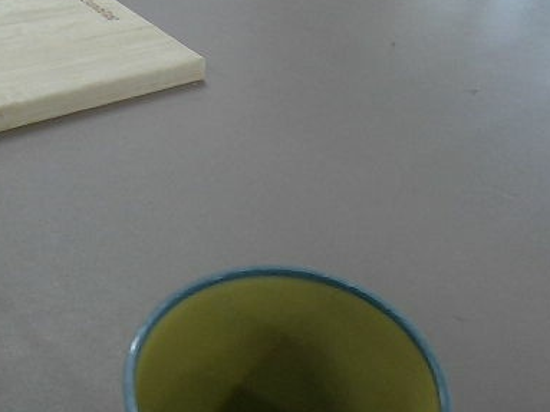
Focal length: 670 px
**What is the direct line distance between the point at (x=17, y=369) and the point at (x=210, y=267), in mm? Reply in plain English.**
Approximately 105 mm.

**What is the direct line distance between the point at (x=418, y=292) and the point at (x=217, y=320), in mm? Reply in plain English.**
Approximately 171 mm.

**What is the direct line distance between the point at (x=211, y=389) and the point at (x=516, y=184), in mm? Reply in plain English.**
Approximately 298 mm.

